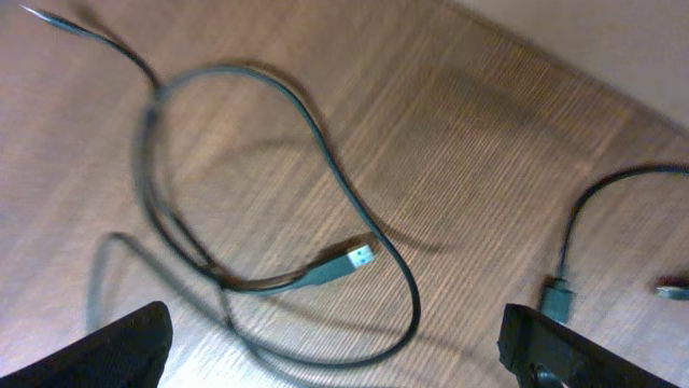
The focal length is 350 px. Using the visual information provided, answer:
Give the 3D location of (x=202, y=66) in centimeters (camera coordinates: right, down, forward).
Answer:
(-9.5, -8.7, 23.8)

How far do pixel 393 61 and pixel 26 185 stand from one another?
0.898 feet

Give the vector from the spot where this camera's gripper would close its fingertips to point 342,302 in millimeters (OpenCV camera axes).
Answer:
(1, 32, 120)

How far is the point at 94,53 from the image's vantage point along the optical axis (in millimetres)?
251

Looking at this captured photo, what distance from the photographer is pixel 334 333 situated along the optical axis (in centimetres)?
21.4

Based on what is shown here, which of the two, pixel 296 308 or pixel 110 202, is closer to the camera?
pixel 296 308

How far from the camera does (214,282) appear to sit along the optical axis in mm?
226

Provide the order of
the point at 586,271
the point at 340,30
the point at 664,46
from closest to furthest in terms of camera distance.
1. the point at 664,46
2. the point at 586,271
3. the point at 340,30

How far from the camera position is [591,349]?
0.07 meters

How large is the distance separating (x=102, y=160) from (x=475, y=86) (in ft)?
0.84

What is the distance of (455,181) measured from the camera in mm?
211

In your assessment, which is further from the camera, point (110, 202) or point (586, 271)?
point (110, 202)

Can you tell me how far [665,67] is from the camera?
17.1 centimetres

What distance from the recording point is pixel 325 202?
0.22 m

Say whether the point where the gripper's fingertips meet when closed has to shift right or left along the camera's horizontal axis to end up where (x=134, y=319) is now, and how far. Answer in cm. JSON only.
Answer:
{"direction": "left", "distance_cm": 4.7}

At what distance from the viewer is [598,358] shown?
6.5cm

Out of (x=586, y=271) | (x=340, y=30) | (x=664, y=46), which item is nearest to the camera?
(x=664, y=46)

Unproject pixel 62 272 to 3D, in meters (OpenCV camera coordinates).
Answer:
(-0.194, 0.055, 0.241)

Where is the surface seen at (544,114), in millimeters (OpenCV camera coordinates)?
(121, -47, 207)

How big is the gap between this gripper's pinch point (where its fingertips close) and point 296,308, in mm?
132

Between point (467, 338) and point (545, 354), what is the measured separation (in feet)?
0.45

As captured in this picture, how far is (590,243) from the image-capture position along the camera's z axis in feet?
0.65

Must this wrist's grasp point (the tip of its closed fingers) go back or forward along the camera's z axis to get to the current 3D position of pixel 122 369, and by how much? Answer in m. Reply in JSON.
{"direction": "back", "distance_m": 0.020}

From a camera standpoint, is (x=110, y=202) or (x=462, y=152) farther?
(x=110, y=202)

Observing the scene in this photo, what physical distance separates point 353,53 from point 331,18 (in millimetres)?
29

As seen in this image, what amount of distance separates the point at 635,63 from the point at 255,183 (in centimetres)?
22.2

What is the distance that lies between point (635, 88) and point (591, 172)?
5.0 centimetres
